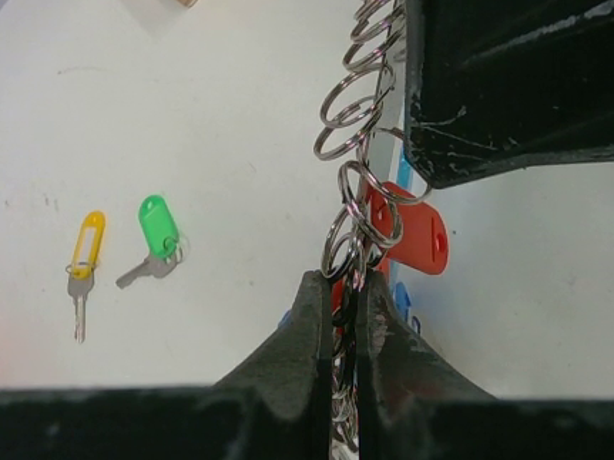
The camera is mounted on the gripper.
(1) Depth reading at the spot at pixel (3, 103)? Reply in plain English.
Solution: The camera is separated from the spot at pixel (3, 103) by 51.0 centimetres.
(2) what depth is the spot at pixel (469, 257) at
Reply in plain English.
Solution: The camera depth at the spot at pixel (469, 257) is 25.4 centimetres.
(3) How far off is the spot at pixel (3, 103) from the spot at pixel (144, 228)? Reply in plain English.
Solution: The spot at pixel (144, 228) and the spot at pixel (3, 103) sit about 24.1 centimetres from each other.
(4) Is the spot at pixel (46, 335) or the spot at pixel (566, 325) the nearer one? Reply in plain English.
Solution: Comparing the spot at pixel (46, 335) with the spot at pixel (566, 325), the nearer to the camera is the spot at pixel (566, 325).
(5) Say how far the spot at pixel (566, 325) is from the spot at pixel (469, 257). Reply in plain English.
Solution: The direct distance between the spot at pixel (566, 325) and the spot at pixel (469, 257) works out to 5.2 centimetres.
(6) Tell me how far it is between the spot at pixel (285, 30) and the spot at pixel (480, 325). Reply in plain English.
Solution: Measured in 3D, the distance from the spot at pixel (285, 30) to the spot at pixel (480, 325) is 21.8 centimetres.
